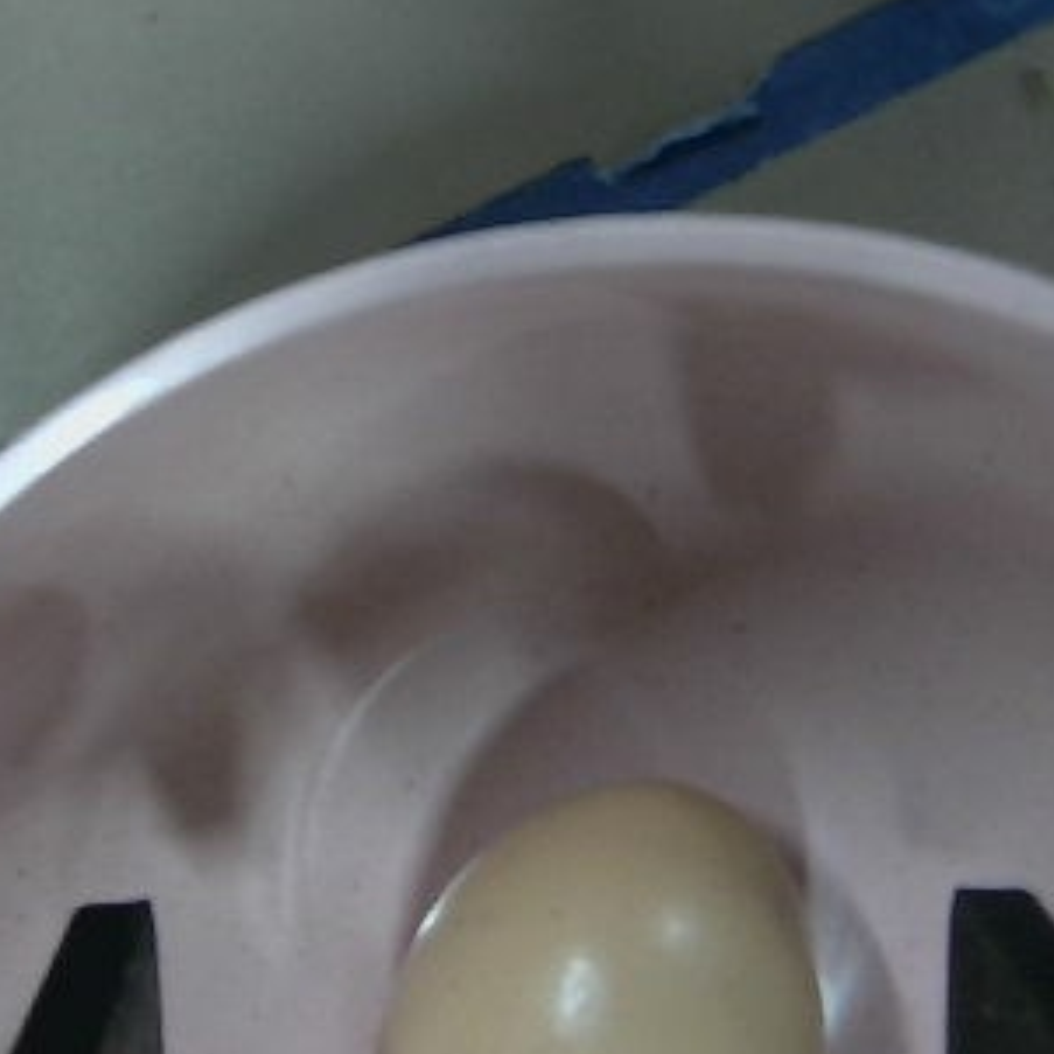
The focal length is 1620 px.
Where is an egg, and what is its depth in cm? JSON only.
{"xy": [600, 1045], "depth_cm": 15.3}
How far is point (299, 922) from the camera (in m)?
0.177
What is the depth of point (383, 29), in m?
0.174
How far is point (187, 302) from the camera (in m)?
0.178
